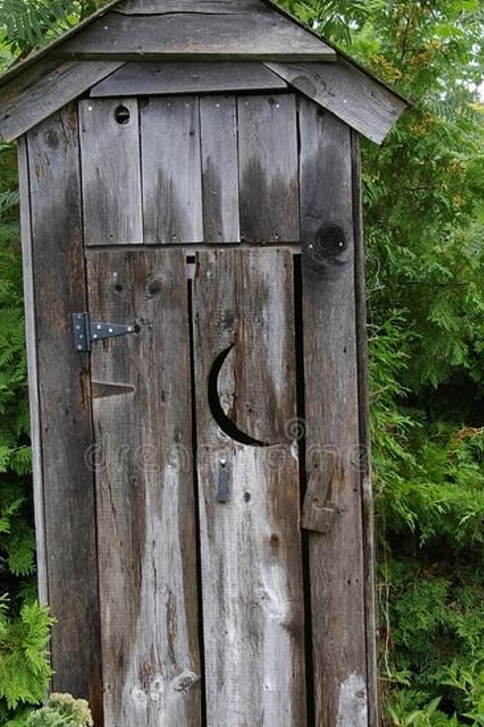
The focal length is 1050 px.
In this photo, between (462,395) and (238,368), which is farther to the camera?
(462,395)

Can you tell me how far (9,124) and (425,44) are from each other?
2341 millimetres

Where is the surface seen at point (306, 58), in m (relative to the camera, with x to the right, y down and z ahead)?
(0.19, -0.89, 3.17)

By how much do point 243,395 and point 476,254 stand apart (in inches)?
103

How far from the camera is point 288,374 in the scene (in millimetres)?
3205

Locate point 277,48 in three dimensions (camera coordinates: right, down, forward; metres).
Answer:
(0.10, -0.92, 3.16)

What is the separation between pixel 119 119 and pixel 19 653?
1644 mm

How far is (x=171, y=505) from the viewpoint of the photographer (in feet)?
10.5

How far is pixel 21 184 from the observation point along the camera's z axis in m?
3.25

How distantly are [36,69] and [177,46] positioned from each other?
42cm

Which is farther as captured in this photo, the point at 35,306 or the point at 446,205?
the point at 446,205

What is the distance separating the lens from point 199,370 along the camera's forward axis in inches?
126

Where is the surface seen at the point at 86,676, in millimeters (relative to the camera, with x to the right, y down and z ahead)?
(-481, 967, 3197)

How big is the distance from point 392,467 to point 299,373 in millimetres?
1065

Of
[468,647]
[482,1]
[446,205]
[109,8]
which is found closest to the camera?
[109,8]

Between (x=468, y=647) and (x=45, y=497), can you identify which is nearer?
(x=45, y=497)

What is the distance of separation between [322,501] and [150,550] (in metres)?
0.55

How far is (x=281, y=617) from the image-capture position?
10.5ft

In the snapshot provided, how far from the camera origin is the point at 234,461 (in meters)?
3.20

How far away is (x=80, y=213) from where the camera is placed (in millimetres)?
3222

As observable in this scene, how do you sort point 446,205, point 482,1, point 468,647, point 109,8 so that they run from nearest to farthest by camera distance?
point 109,8 < point 468,647 < point 446,205 < point 482,1

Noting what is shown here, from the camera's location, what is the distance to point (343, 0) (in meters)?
3.83

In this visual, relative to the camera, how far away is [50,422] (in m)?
3.21
